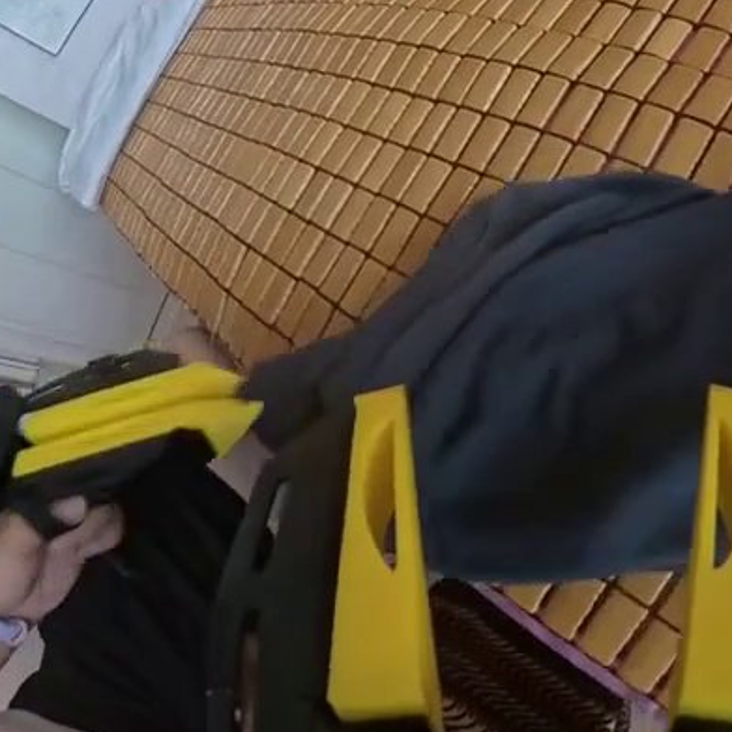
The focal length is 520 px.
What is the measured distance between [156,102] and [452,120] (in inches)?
28.04

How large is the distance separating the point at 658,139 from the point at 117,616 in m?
0.594

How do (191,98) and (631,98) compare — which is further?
(191,98)

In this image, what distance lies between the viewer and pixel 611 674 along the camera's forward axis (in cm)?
27.7

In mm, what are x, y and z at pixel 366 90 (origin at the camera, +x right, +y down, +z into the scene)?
(-15, -290, 529)

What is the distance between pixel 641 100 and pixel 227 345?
46.5cm

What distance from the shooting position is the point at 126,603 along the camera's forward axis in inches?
17.26

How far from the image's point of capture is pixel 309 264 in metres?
0.513

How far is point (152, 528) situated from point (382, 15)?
594mm

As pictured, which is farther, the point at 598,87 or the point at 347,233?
the point at 347,233

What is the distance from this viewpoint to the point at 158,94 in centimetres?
91.4

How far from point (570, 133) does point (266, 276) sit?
0.328 metres

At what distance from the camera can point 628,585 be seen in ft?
0.907

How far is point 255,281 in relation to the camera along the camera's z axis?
56.2 cm

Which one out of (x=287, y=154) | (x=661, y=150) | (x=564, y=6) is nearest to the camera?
(x=661, y=150)

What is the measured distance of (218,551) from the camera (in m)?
0.490

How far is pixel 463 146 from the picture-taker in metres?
0.433

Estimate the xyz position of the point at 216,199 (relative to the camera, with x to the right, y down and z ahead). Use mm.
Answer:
(-197, -205, 658)

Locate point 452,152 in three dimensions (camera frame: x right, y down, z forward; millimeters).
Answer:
(67, -187, 437)

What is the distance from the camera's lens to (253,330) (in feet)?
1.805

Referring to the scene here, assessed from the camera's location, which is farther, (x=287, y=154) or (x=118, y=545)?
(x=287, y=154)

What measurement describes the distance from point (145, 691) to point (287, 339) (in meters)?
0.339

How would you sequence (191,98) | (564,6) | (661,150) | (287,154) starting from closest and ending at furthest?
(661,150) < (564,6) < (287,154) < (191,98)
